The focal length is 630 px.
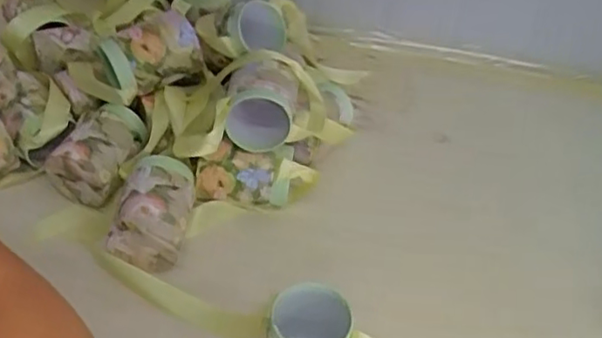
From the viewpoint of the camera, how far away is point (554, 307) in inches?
25.27

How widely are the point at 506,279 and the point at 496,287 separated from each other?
0.052ft

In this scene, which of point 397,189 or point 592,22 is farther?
point 592,22

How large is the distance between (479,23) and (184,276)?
0.786m

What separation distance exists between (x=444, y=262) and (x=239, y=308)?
0.728 ft

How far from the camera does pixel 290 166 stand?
2.127 feet

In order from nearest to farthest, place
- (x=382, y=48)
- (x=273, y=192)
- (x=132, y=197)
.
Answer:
(x=132, y=197)
(x=273, y=192)
(x=382, y=48)

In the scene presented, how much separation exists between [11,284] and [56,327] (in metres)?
0.030

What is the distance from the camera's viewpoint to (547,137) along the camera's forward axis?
82.8cm

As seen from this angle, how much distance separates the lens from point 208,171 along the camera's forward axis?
0.649 meters

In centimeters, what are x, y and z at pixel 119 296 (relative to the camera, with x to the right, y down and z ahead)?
(-17.3, 12.2, 58.7)

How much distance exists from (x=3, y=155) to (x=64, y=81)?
109mm

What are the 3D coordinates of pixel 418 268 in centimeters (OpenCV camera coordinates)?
(12.0, 10.3, 65.6)

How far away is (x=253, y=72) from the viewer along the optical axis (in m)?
0.635

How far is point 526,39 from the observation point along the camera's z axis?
3.944ft

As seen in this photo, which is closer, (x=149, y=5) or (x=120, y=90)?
(x=120, y=90)

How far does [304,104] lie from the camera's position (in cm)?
71.5

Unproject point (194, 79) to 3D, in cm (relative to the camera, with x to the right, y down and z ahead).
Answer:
(-12.1, -10.1, 71.7)

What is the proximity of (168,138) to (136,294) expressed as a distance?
17.7cm

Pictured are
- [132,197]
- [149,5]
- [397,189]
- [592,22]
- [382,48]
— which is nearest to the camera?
[132,197]

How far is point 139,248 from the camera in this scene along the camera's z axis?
0.592 meters

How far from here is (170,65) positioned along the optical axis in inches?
26.42

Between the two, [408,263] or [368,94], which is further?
[368,94]
